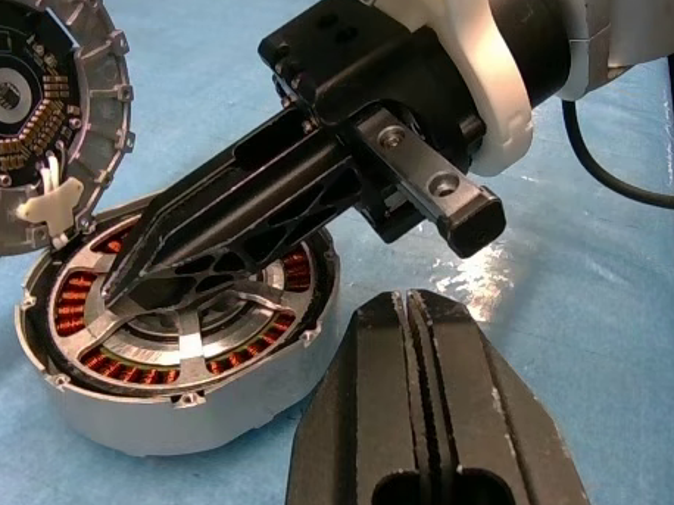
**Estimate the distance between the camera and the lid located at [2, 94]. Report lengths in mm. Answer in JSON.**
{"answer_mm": 143}

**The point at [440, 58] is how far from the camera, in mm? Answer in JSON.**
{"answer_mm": 132}

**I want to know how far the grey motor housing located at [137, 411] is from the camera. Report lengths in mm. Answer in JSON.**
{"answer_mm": 149}

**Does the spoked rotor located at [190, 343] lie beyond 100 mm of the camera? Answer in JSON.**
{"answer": true}

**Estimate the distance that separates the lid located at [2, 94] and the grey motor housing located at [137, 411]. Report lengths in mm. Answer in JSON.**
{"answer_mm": 87}

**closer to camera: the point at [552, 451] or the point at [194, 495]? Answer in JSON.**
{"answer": "point at [552, 451]"}

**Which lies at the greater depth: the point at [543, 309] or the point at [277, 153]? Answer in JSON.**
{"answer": "point at [543, 309]"}

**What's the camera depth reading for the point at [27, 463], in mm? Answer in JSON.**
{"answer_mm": 175}

